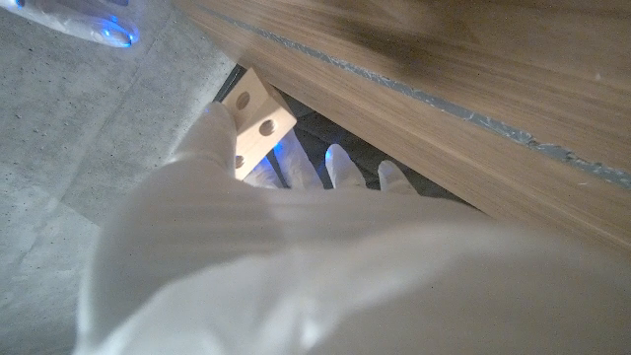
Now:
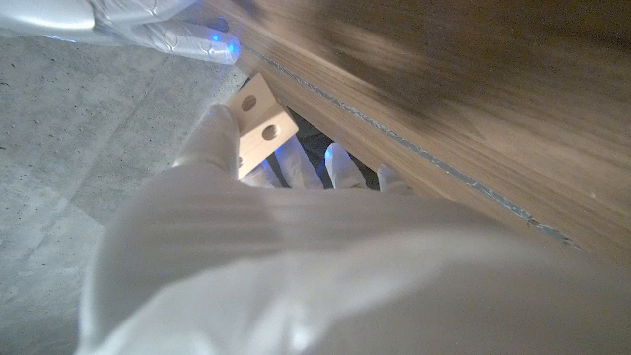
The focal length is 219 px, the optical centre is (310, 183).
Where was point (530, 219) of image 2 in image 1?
[530, 141]
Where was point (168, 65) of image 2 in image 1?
[152, 53]
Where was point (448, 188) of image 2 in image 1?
[444, 135]
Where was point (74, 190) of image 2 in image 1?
[64, 189]
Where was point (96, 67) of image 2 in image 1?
[77, 57]
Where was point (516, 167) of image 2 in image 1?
[515, 69]
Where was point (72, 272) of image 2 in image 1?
[68, 275]
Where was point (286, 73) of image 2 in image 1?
[272, 39]
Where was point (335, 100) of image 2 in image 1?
[324, 56]
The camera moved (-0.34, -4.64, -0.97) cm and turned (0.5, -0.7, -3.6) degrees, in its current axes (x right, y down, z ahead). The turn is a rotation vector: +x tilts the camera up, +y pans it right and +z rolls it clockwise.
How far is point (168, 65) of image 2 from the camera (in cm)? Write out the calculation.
In image 1: (152, 53)
Lens distortion: small, but non-square pixels can throw off triangulation
Estimated depth ≈ 68.2 cm
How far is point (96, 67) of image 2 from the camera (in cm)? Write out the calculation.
In image 1: (77, 57)
Lens distortion: small, but non-square pixels can throw off triangulation
Estimated depth ≈ 58.4 cm
